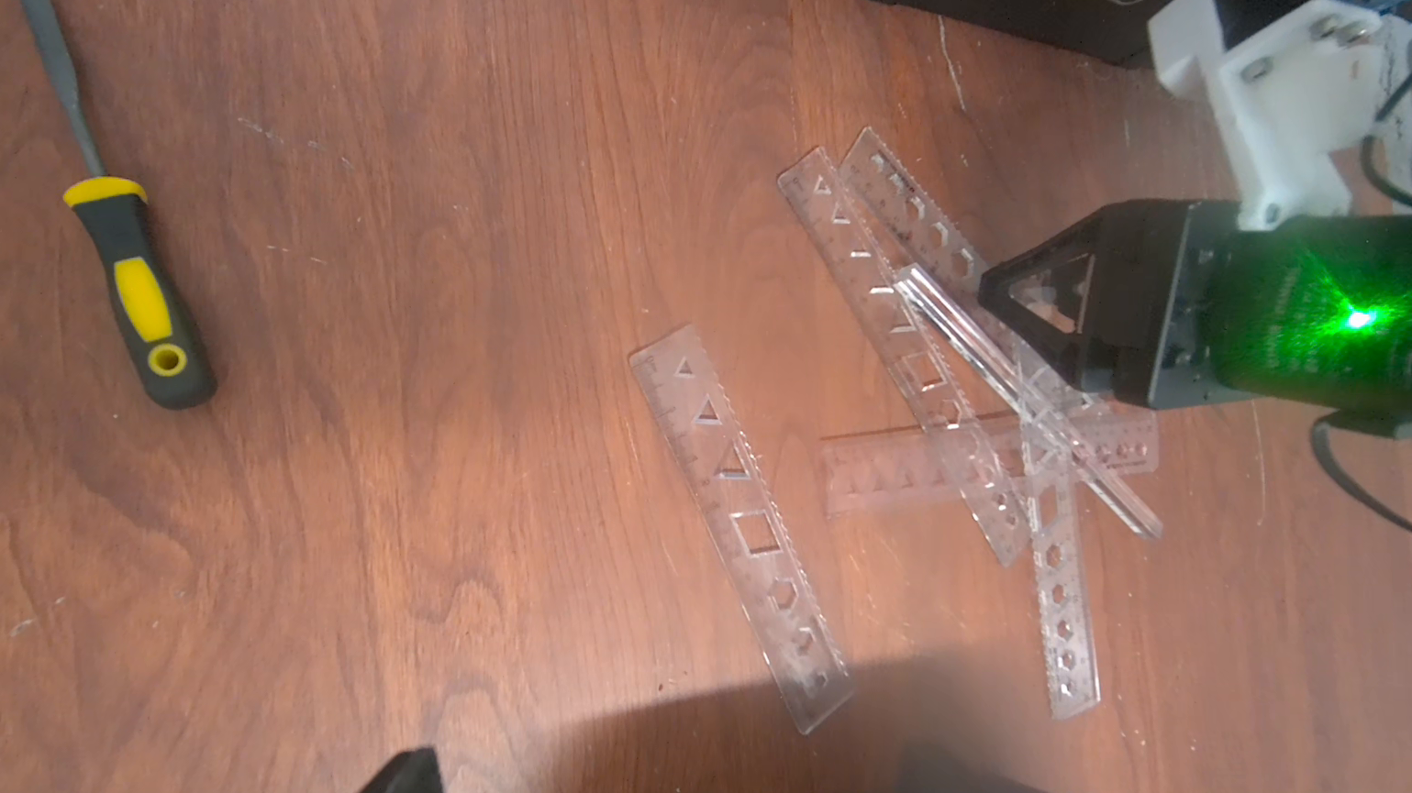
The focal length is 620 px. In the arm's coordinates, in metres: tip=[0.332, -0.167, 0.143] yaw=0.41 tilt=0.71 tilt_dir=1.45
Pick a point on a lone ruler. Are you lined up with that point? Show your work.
Lone ruler: pixel (743, 526)
Going straight down, the gripper lands at: (527, 610)
Error right in the picture ≈ 0.085 m
Error up in the picture ≈ 0.025 m
Picture right, in the arm's axes = (cos(yaw), sin(yaw)) = (cos(0.41), sin(0.41)) = (0.917, 0.399)
Picture up, in the arm's axes = (-sin(yaw), cos(yaw)) = (-0.399, 0.917)
Move = error right × picture right + error up × picture up = 0.085 × (0.917, 0.399) + 0.025 × (-0.399, 0.917) = (0.068, 0.057) m
Target = tip + move = (0.332, -0.167) + (0.068, 0.057) = (0.400, -0.110) m
Length of the move = √(0.068² + 0.057²) = 0.089 m
Lined up (within 0.02 m)? 0.089 ≥ 0.02, so no
